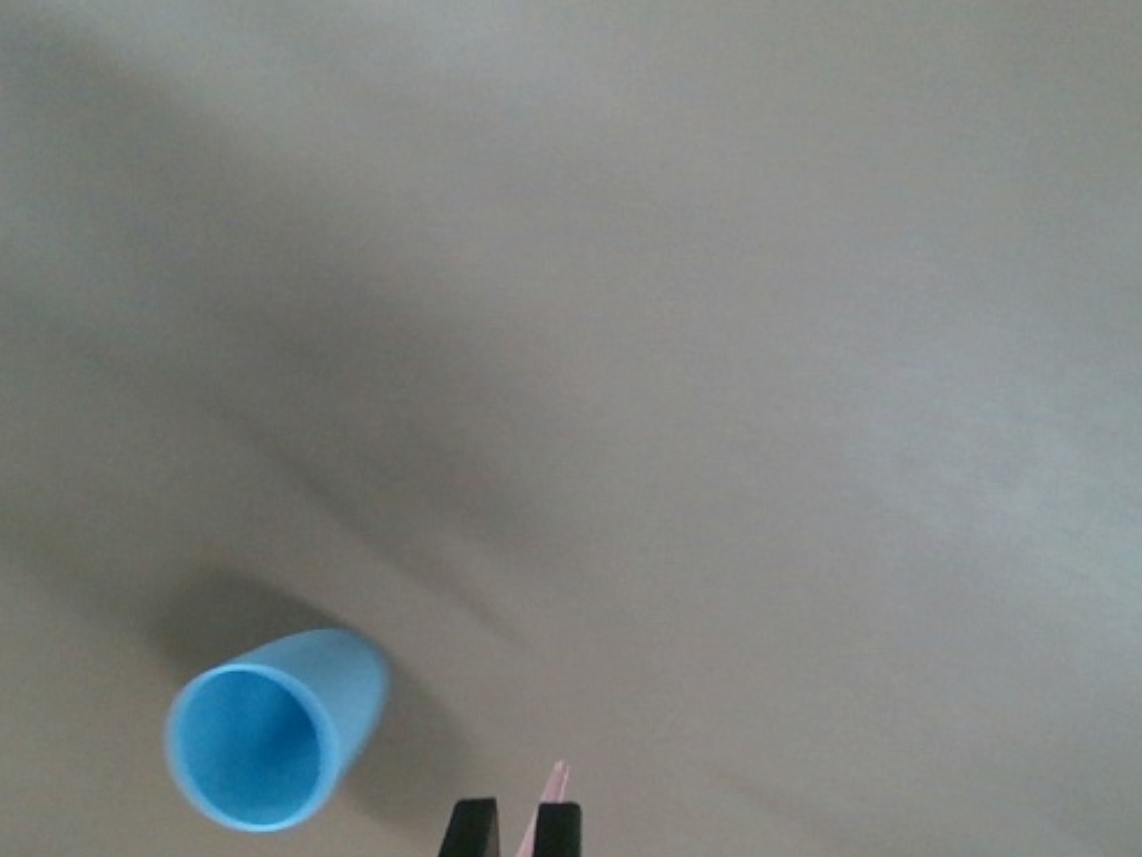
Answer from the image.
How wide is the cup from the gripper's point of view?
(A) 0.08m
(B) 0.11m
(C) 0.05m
(A)
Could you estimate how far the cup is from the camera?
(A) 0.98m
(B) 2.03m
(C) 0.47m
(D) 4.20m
(C)
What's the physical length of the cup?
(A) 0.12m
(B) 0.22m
(A)
